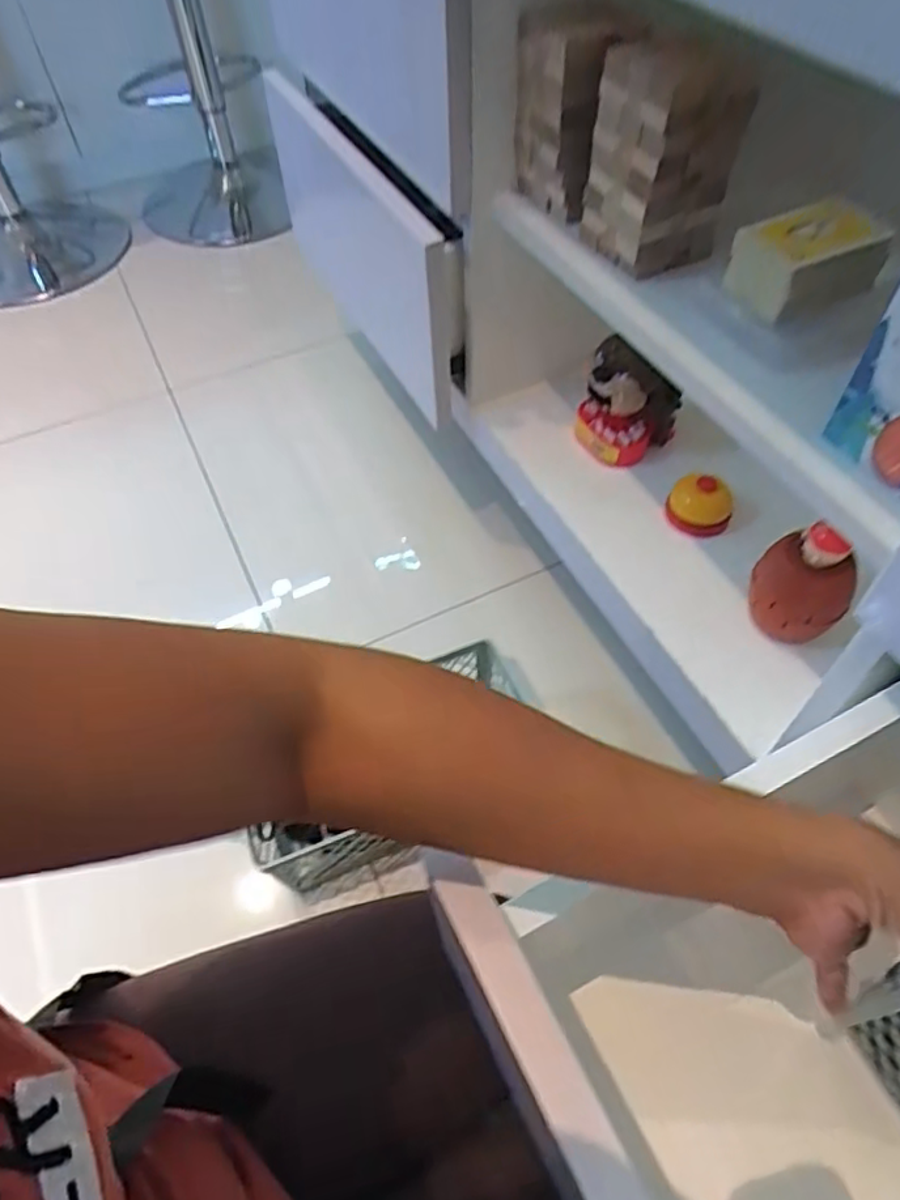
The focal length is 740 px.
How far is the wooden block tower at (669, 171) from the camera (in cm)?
54.5
